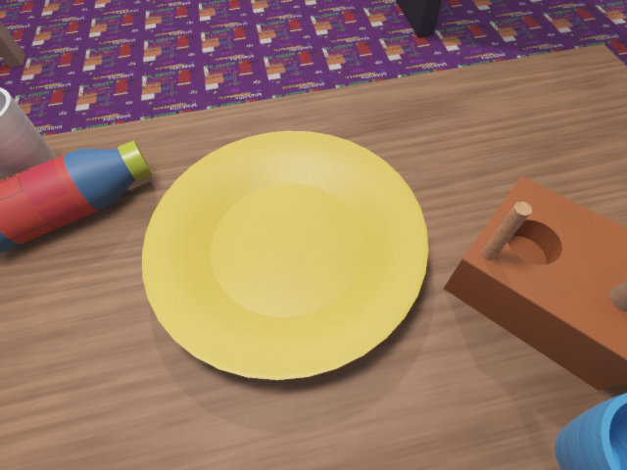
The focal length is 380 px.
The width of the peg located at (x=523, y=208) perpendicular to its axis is 0.8cm.
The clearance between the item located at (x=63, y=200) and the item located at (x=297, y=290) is 2.4cm.
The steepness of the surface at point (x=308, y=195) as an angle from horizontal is 0°.
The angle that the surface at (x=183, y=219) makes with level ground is 24°.
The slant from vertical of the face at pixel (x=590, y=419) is 6°.
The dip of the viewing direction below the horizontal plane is 59°.
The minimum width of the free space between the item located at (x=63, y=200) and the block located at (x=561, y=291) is 24.1cm.
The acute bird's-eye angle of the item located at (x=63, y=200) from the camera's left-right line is 30°.
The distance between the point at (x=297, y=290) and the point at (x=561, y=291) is 16.0cm.
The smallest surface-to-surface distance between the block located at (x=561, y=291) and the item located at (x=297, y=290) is 1.6cm.
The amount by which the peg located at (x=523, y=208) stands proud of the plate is 4.8cm.
